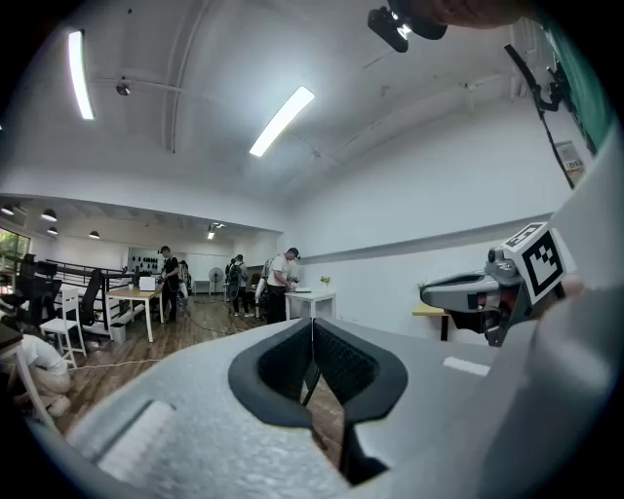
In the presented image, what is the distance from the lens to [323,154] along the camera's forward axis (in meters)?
2.313

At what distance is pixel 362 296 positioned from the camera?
2.259 m

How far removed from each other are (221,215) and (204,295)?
5.469m

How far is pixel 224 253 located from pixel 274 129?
5928 mm

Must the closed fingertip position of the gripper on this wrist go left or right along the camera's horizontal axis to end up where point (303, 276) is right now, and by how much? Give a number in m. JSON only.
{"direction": "left", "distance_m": 0.182}

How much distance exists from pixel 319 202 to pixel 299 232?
865mm

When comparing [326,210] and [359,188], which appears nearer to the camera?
[359,188]

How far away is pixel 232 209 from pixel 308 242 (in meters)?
1.787

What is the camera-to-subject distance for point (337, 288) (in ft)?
8.668

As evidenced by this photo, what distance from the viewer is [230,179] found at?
2.863 metres

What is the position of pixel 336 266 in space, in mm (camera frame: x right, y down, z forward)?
(485, 375, 2725)

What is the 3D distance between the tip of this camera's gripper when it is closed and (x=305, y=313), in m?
3.473

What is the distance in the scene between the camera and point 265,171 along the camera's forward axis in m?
3.085

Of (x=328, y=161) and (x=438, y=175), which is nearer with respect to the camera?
(x=438, y=175)

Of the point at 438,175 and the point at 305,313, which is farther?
the point at 305,313

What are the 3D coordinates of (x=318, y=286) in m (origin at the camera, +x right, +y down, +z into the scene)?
(0.153, 0.833, 3.033)

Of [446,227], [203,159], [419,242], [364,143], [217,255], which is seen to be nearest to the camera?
[446,227]

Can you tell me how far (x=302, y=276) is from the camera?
11.306ft

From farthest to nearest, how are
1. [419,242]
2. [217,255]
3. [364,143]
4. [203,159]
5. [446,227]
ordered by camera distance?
1. [217,255]
2. [203,159]
3. [364,143]
4. [419,242]
5. [446,227]

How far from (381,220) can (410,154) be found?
1090 mm

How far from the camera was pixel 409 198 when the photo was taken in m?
1.726

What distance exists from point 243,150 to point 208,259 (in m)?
5.404

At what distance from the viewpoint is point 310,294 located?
2606 mm

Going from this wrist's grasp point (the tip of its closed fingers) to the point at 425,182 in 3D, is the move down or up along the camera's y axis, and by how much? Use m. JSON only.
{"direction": "up", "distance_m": 0.892}

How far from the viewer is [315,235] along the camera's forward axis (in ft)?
10.052

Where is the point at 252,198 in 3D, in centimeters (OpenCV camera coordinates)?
(-137.2, -112.7, 319.5)

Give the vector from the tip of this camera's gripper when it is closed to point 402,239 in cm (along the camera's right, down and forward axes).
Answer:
(120.9, -15.3, 167.1)
